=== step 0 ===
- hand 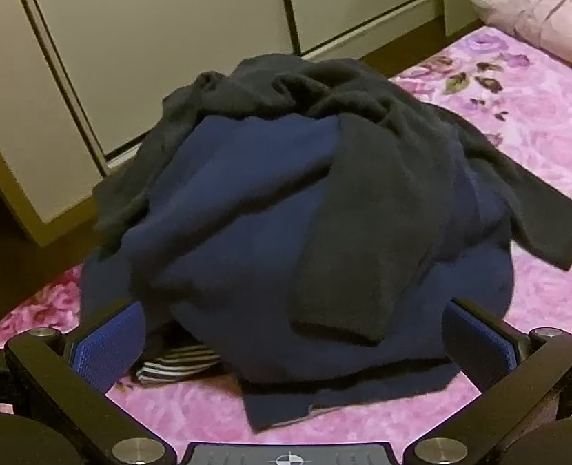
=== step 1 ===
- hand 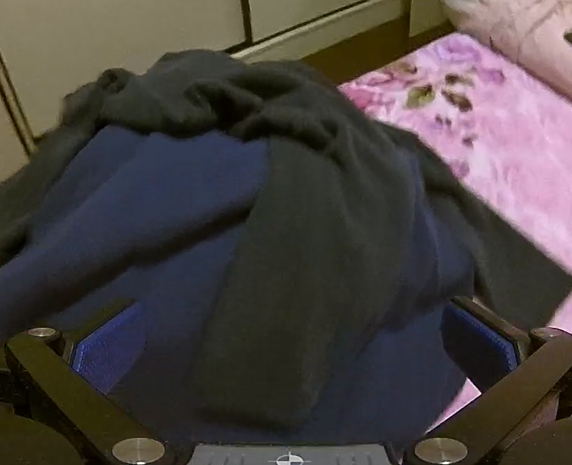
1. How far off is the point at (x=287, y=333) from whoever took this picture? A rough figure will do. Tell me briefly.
Somewhere near 406 millimetres.
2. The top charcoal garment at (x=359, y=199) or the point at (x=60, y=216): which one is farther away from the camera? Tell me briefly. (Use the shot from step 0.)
It's the point at (x=60, y=216).
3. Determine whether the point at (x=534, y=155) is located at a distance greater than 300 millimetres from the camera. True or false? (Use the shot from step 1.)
true
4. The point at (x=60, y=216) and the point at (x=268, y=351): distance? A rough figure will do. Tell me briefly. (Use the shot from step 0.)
My estimate is 1382 millimetres.
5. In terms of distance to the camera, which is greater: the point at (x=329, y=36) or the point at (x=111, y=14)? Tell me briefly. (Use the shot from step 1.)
The farther one is the point at (x=329, y=36).
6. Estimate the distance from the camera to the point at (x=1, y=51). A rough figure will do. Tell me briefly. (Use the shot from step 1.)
The point at (x=1, y=51) sits about 1259 millimetres away.
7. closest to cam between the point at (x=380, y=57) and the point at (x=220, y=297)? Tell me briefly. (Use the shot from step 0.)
The point at (x=220, y=297) sits closer.
